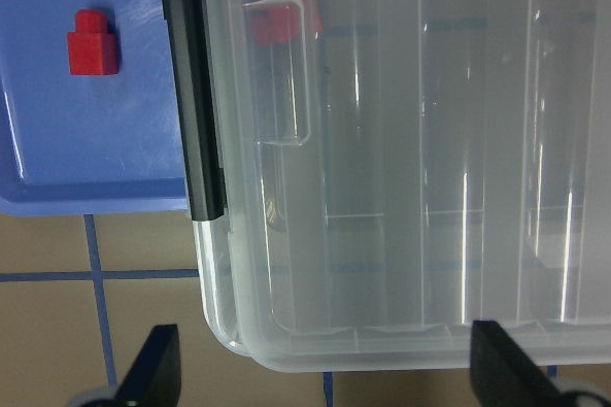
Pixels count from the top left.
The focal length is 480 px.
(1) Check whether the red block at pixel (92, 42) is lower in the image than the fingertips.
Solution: No.
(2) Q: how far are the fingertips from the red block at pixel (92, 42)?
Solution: 35.6 centimetres.
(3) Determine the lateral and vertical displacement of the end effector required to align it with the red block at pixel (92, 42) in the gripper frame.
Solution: 18.4 centimetres left, 13.2 centimetres up.
